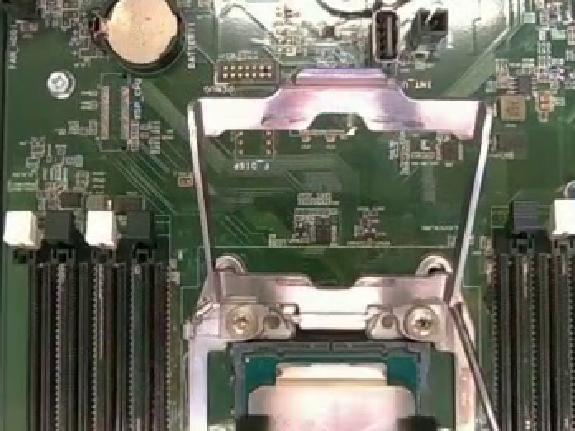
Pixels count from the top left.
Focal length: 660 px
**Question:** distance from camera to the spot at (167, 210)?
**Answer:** about 17.9 cm

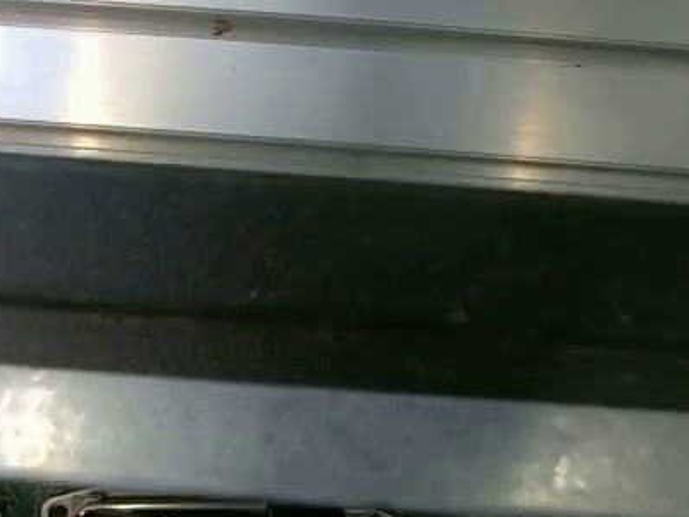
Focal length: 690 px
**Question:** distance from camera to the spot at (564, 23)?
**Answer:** about 22.5 cm

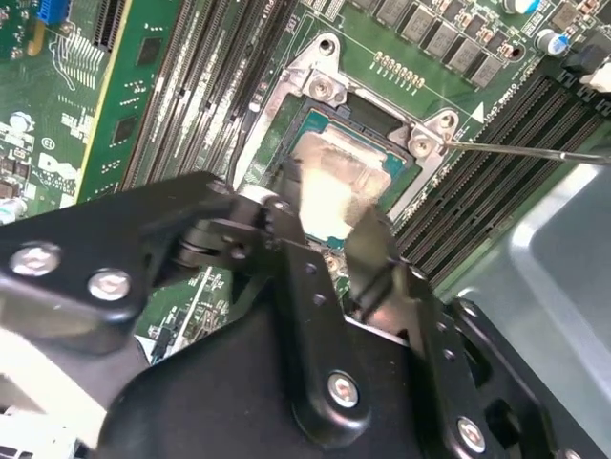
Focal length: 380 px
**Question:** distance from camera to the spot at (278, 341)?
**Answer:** about 7.3 cm

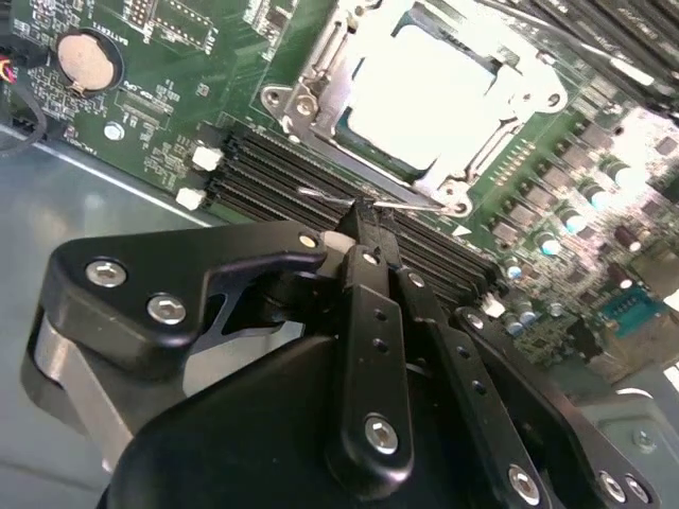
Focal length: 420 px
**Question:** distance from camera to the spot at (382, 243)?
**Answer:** about 13.8 cm

